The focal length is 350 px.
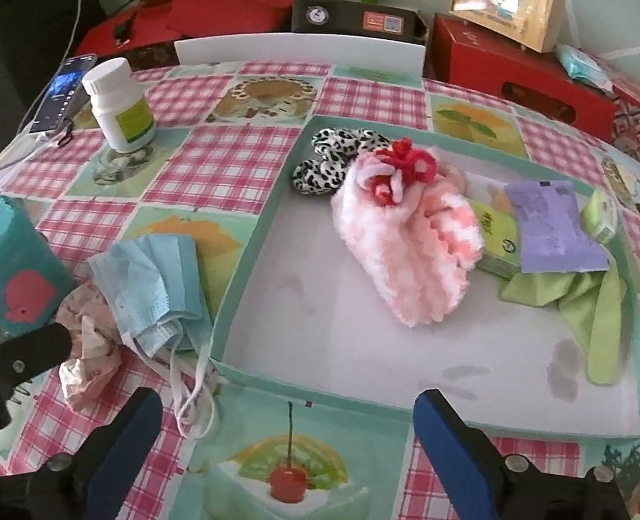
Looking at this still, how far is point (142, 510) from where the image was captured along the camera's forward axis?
0.132 m

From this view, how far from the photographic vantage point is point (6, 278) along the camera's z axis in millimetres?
157

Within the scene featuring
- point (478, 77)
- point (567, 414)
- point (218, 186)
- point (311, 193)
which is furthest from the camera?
point (478, 77)

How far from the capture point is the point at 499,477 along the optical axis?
2.45 inches

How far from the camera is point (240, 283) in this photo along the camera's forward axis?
0.654 feet

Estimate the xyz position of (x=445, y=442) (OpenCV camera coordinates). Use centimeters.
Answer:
(3.7, 5.0, 8.3)

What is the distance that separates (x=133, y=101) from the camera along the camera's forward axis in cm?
28.6

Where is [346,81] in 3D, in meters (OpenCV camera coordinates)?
(0.037, -0.222, 0.388)

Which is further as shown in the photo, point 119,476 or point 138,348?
point 138,348

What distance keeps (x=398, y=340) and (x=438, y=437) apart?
109mm

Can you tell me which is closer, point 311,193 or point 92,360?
point 92,360

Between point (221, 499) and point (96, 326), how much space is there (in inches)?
4.96

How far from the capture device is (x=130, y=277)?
19.0cm

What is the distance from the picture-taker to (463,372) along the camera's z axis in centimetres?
18.3

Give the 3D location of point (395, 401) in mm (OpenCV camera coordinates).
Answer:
(43, 76, 175)

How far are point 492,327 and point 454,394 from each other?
0.177 ft

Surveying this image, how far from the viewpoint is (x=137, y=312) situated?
7.15 inches

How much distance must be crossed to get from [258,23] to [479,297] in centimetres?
49.1

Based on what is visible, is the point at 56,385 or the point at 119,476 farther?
the point at 56,385

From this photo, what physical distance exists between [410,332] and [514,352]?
0.073 meters

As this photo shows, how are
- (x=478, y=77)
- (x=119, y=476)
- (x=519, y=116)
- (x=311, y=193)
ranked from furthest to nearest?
(x=478, y=77)
(x=519, y=116)
(x=311, y=193)
(x=119, y=476)

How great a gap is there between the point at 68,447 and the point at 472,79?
641mm

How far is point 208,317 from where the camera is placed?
0.664ft
